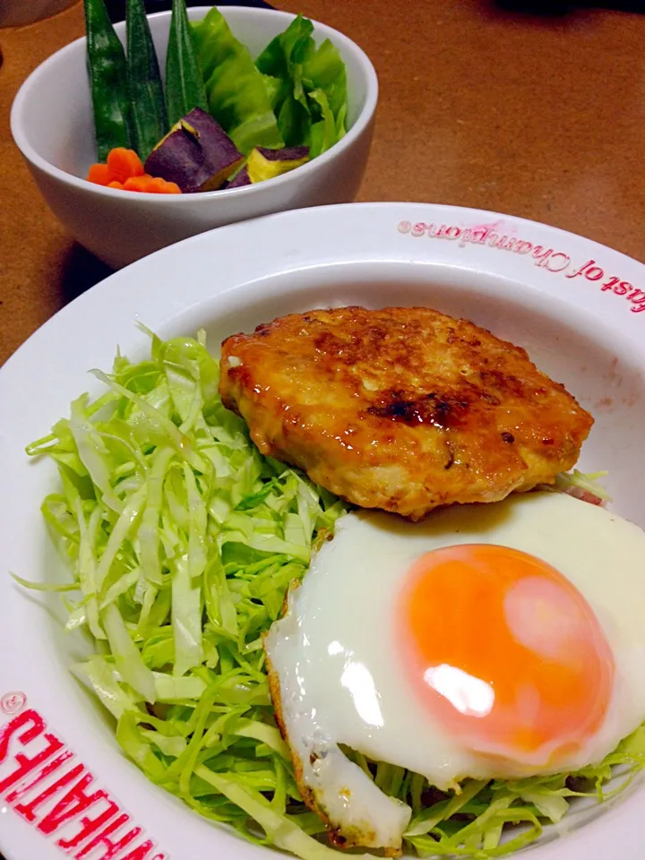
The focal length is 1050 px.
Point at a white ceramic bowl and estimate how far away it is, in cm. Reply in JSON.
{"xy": [175, 216], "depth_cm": 29.6}
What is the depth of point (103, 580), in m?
0.25
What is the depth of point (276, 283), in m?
0.30
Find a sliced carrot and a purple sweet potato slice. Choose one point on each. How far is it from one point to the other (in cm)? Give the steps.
Sliced carrot: pixel (151, 185), depth ≈ 30.7 cm
Purple sweet potato slice: pixel (194, 154), depth ≈ 31.3 cm
Difference in the image plane ≈ 1.6 cm
Depth difference = 31.3 - 30.7 = 0.6 cm
Total distance = sqrt(difference in the image plane^2 + depth difference^2) = sqrt(1.6^2 + 0.6^2) = 1.7 cm
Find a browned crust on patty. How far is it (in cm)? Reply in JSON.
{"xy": [402, 406], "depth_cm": 25.9}
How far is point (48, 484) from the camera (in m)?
0.26
